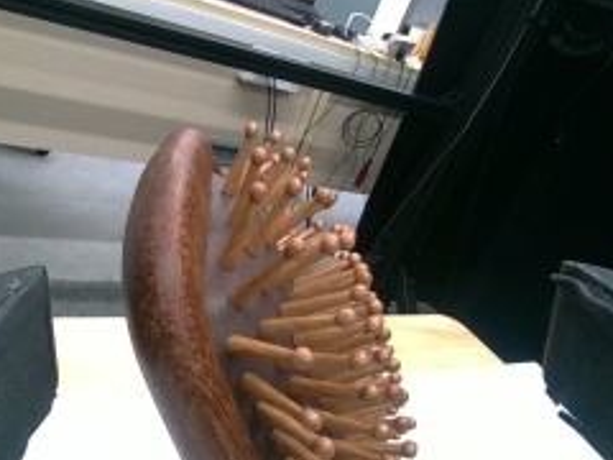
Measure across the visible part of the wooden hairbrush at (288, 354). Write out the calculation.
True size ≈ 3.4 cm
Edge pixels: (155, 396), (381, 325)
Size in the image = √((381 - 155)² + (396 - 325)²) = 237 px
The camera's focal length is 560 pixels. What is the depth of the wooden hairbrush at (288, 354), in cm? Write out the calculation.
Distance = focal length × true size / size in the image = 560 × 3.4 / 237 = 8.0 cm
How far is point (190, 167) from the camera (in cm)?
9.6
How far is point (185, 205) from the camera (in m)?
0.086
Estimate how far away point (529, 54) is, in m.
1.216
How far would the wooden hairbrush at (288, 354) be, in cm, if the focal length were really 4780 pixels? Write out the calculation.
Distance = focal length × true size / size in the image = 4780 × 3.4 / 237 = 68.6 cm
